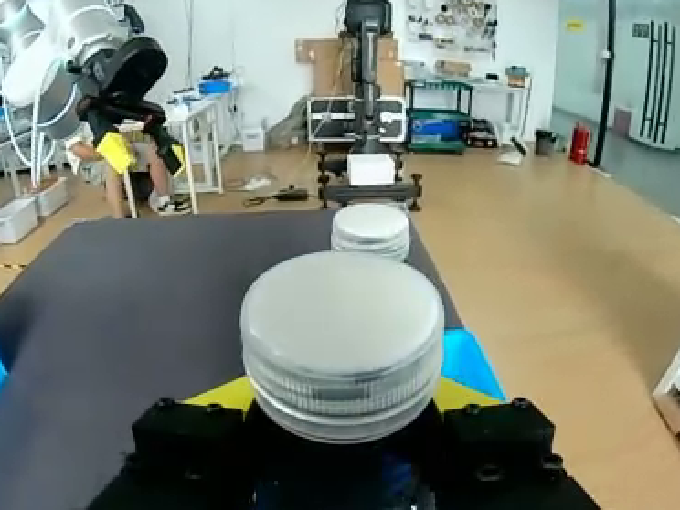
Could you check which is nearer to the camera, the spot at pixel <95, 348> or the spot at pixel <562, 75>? the spot at pixel <95, 348>
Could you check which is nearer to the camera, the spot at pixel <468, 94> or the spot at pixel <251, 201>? the spot at pixel <251, 201>
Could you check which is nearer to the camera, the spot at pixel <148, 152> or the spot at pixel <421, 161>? the spot at pixel <148, 152>
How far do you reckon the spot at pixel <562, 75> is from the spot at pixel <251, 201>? 3.97m
